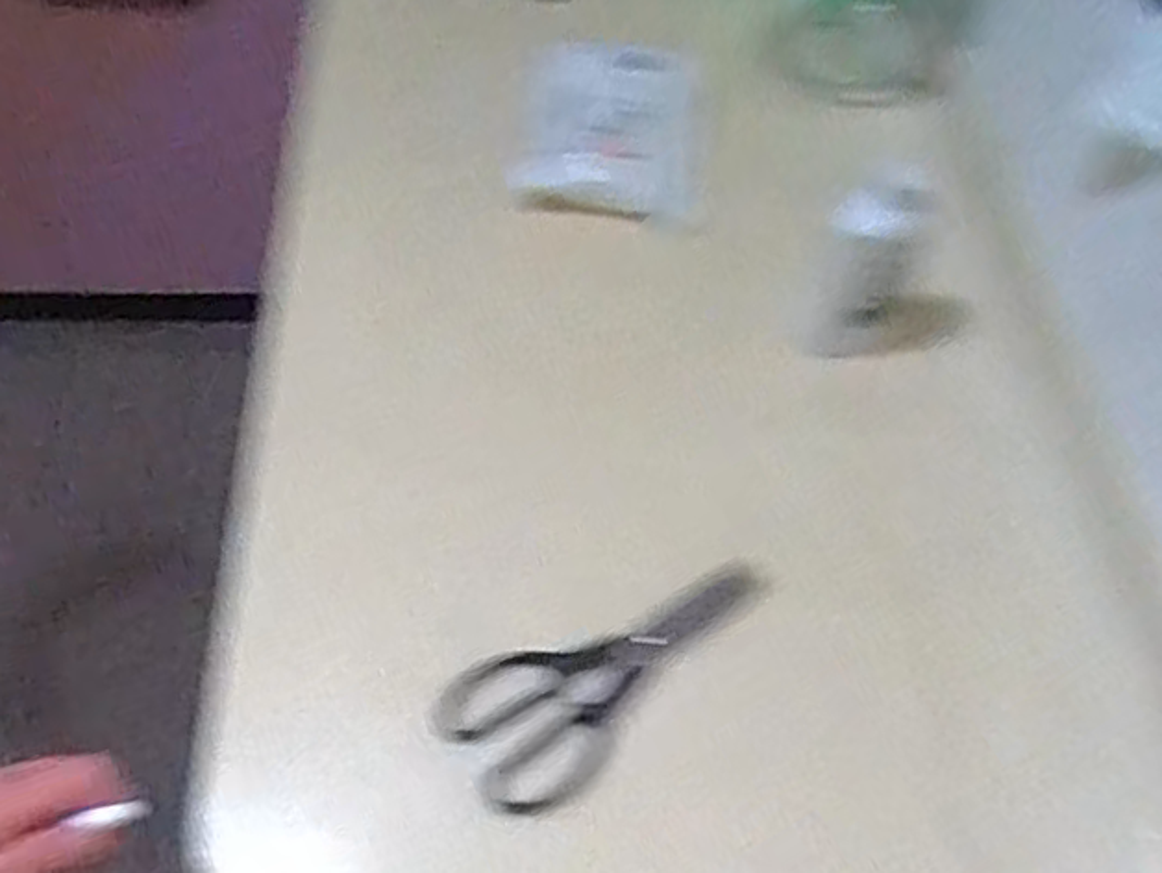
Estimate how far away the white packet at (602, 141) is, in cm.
80.2
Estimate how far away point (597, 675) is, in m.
0.571
